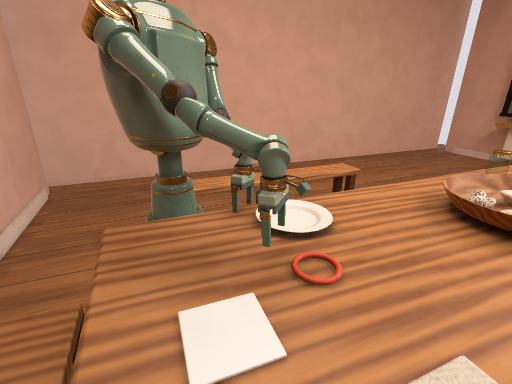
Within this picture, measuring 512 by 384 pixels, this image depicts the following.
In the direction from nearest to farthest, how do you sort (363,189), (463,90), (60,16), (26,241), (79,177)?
(363,189) < (26,241) < (60,16) < (79,177) < (463,90)

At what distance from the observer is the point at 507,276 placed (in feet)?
2.178

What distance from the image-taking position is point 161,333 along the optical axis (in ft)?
1.639

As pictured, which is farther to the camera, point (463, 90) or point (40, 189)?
point (463, 90)

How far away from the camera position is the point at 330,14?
13.835ft

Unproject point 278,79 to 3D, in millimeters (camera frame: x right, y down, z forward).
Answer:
(349, -1743, 4237)

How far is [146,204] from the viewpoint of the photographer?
3016 millimetres

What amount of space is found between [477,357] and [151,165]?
3.997 metres

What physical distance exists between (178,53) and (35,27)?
3.255 metres

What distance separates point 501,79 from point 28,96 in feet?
23.634

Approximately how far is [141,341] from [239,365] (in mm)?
183

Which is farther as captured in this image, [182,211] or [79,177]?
[79,177]

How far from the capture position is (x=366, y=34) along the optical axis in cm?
456.8

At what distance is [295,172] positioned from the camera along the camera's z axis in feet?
8.346

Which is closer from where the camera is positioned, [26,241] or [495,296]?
[495,296]

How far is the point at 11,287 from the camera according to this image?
1.746 m

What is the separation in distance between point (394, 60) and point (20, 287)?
5949mm

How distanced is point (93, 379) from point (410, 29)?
6242 mm

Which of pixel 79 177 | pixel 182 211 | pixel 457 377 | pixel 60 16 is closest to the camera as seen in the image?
pixel 457 377

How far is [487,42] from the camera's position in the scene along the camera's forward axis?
4942 mm

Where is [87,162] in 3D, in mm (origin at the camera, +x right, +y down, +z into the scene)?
(-2221, -389, 3605)

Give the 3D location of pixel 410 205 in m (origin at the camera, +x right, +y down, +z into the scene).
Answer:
(0.604, 0.053, 1.070)

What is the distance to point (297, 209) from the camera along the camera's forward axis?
3.313 ft
